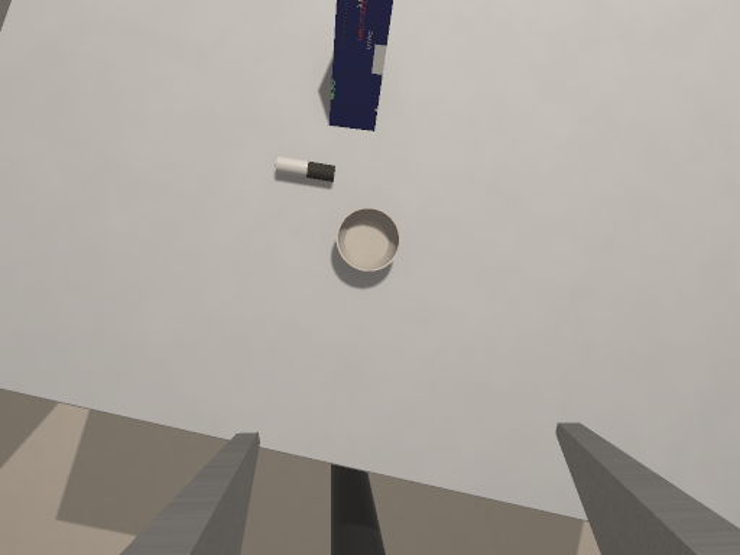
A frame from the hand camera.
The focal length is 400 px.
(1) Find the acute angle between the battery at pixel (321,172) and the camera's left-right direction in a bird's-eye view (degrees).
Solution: 8 degrees.
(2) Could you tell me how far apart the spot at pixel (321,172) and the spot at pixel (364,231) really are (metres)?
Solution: 0.08 m.
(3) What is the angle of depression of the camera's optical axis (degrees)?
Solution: 83 degrees.
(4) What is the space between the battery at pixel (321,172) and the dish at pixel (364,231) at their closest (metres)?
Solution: 0.04 m.
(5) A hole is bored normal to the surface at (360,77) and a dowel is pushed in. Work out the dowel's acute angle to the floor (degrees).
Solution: 41 degrees.
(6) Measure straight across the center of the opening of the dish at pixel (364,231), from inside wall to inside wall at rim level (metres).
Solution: 0.07 m.
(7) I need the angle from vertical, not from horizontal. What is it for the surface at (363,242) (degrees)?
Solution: 90 degrees.
